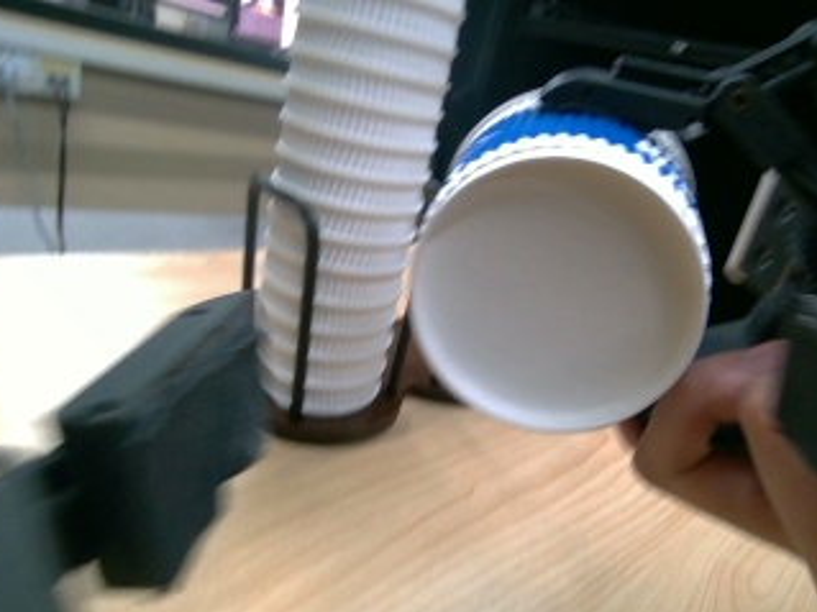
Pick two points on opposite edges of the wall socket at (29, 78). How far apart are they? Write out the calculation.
Physical size ≈ 9.0 cm
Edge pixels: (27, 96), (32, 53)
Size in the image = √((32 - 27)² + (96 - 53)²) = 43 px
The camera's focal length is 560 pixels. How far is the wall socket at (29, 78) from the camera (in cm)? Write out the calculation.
Distance = focal length × physical size / size in the image = 560 × 9.0 / 43 = 117.2 cm
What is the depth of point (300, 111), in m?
0.25
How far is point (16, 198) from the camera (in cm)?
125.3
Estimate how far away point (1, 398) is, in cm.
27.0
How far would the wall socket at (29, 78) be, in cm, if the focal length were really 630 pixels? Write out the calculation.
Distance = focal length × physical size / size in the image = 630 × 9.0 / 43 = 131.9 cm
